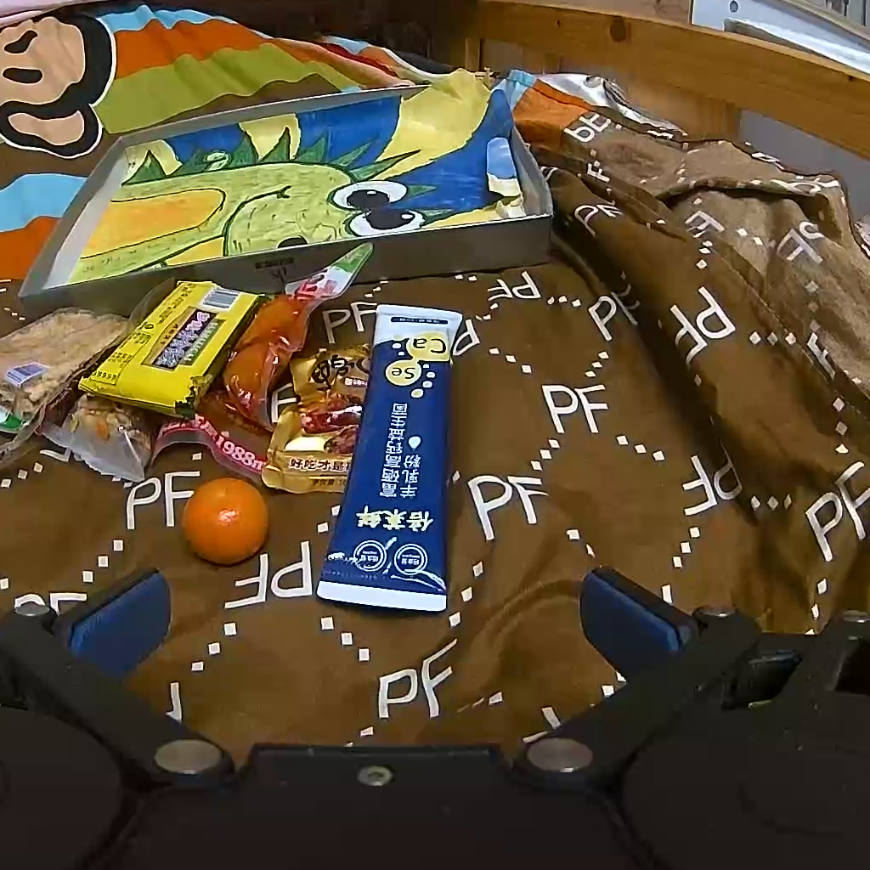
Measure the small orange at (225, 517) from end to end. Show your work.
Physical span: about 3.4 cm
Edges: (225, 477), (225, 564)
Apparent span = 564 - 477 = 87 px
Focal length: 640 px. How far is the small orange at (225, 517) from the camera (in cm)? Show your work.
Distance from the camera = focal length * physical span / apparent span = 640 * 3.4 / 87 = 25.0 cm
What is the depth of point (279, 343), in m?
0.30
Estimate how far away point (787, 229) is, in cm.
25.3
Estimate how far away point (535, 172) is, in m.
0.40
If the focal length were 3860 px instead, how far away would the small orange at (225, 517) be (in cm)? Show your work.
Distance from the camera = focal length * physical span / apparent span = 3860 * 3.4 / 87 = 150.9 cm
